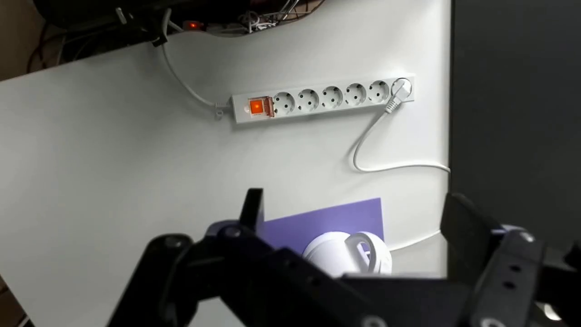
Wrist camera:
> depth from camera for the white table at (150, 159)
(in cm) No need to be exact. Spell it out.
fifty-nine centimetres
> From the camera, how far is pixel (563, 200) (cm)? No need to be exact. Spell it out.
seventy-five centimetres
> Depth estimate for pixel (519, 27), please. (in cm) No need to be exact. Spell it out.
sixty-two centimetres
